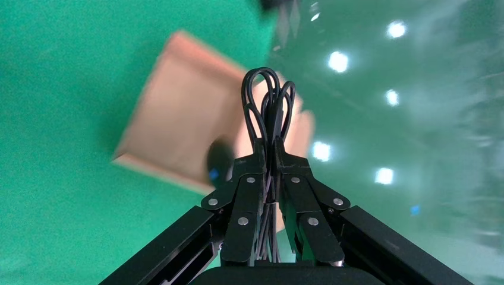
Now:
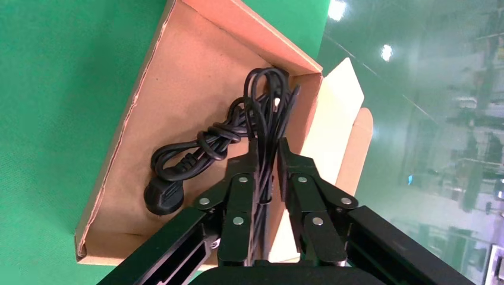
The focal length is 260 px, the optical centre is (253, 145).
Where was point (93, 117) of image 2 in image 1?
[128, 97]
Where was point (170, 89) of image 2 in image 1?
[167, 87]
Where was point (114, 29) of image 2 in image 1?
[140, 57]
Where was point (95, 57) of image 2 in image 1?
[131, 69]
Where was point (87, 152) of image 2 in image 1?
[123, 114]
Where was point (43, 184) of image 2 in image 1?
[103, 126]
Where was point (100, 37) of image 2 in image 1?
[134, 60]
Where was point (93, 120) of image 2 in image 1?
[127, 98]
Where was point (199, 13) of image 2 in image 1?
[183, 49]
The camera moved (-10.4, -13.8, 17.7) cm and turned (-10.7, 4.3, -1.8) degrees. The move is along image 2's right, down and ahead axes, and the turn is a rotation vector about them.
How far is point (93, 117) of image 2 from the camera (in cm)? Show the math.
Same point in image 1: (128, 97)
Lens distortion: small
Without the rotation = (128, 97) rotated by (10.7, -4.3, 1.8) degrees = (97, 36)
Shift in y = 36 − 117 = -81 px
Pixels from centre = 36 − 145 = -109 px
Depth = (focal length × move down − pixels from centre × move ahead) / shift = (260 × (-13.8) − (-109) × 17.7) / (-81) = (-3588 − (-1929.3)) / (-81) = -1658.7 / (-81) = 20.5 cm
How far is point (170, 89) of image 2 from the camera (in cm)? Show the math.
Same point in image 1: (167, 87)
Lens distortion: small
Without the rotation = (167, 87) rotated by (10.7, -4.3, 1.8) degrees = (141, 27)
Shift in y = 27 − 89 = -62 px
Pixels from centre = 27 − 145 = -118 px
Depth = (focal length × move down − pixels from centre × move ahead) / shift = (260 × (-13.8) − (-118) × 17.7) / (-62) = (-3588 − (-2088.6)) / (-62) = -1499.4 / (-62) = 24.2 cm
